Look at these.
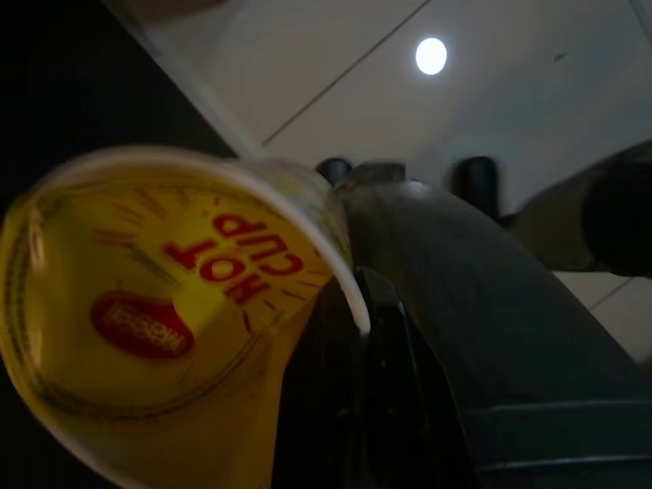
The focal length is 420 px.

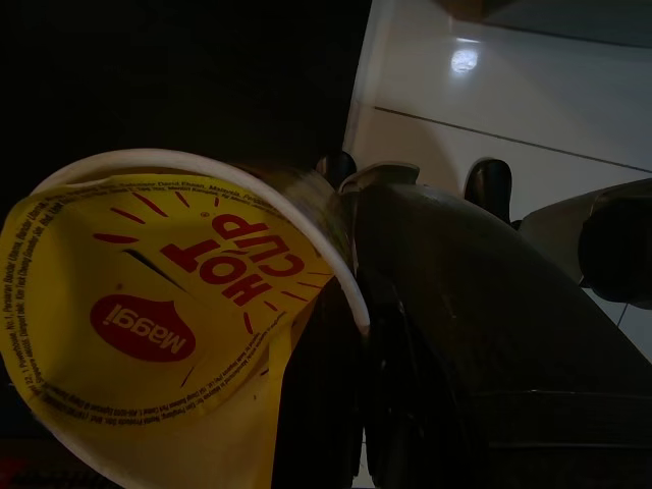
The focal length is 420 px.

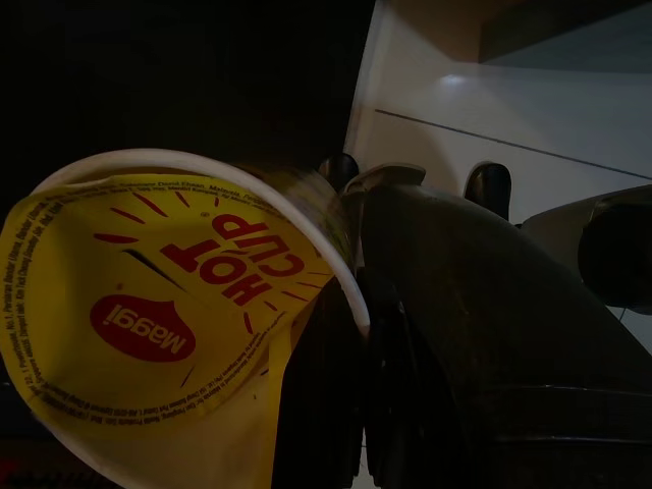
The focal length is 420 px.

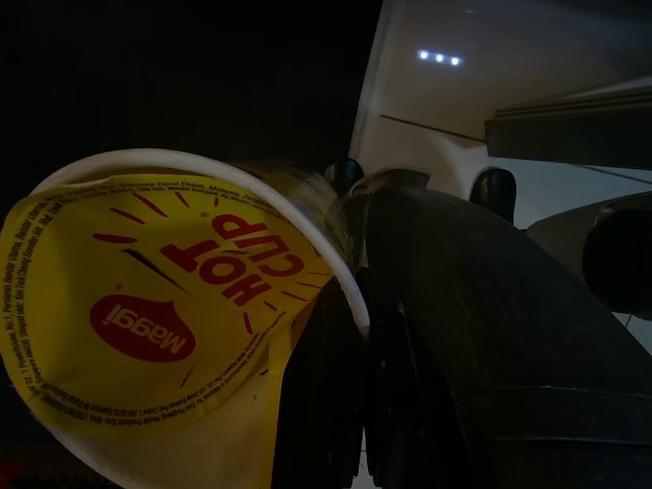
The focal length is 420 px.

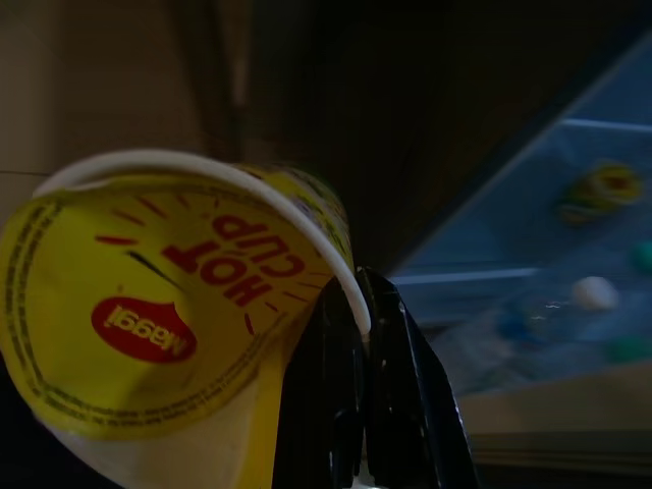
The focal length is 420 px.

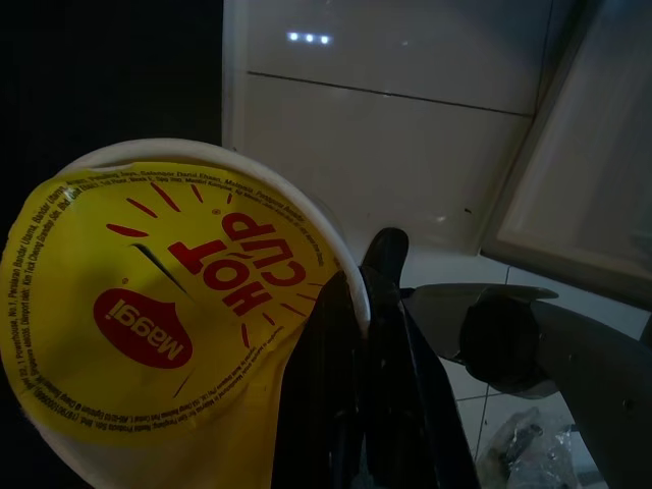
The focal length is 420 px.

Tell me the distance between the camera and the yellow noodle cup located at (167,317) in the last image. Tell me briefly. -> 13 cm.
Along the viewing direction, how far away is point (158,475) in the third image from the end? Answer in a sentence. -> Point (158,475) in the third image from the end sits about 11 cm away.
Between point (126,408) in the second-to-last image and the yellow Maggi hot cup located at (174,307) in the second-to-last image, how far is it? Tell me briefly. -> approx 3 cm
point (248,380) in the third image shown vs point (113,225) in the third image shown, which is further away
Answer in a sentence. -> I'd go with point (248,380) in the third image shown.
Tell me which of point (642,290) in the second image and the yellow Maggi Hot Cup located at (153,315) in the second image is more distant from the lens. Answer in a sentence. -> Point (642,290) in the second image lies farther out.
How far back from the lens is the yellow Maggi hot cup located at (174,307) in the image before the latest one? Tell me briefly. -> 12 cm or so.
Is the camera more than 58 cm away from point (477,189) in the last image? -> Yes
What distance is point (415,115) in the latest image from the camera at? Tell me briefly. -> Close to 67 cm.
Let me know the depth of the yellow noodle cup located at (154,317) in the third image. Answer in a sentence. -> It's about 12 cm away.
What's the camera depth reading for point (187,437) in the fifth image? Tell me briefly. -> 12 cm.
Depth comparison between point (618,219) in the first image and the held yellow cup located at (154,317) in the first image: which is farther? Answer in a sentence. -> Point (618,219) in the first image is further away.
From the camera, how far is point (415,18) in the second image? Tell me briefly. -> About 56 cm.
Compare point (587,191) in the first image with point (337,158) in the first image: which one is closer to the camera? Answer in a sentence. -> Point (587,191) in the first image is closer to the camera.
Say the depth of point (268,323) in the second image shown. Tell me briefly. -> Close to 15 cm.
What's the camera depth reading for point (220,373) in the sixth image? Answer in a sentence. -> I'd estimate 14 cm.
